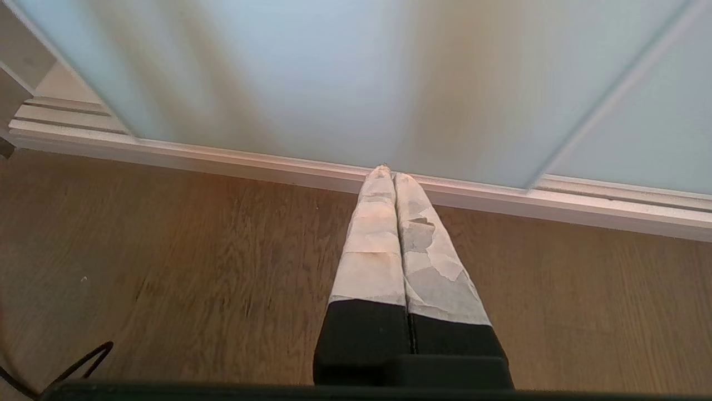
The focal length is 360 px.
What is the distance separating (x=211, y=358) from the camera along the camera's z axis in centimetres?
64.9

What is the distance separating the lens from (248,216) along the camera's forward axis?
770 millimetres

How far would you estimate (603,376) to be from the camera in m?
0.65

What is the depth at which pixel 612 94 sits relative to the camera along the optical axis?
0.47m

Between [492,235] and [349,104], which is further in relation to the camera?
[492,235]

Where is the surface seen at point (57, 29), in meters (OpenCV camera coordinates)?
(-0.433, -0.248, 0.512)

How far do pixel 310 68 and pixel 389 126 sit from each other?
0.535ft

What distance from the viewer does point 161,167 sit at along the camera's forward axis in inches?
32.16

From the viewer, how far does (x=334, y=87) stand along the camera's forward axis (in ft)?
1.75

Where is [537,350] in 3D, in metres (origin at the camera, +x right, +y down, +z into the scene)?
(0.335, 0.278, 0.666)

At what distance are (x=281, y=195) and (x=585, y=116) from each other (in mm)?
580

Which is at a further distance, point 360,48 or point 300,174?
point 300,174

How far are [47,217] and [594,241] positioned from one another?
1172 mm

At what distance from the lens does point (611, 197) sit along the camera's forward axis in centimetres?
68.8

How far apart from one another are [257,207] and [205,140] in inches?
6.81

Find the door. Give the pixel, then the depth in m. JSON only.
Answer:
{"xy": [334, 67], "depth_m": 0.499}

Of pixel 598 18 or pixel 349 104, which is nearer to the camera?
pixel 598 18

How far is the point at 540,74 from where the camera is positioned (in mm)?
459
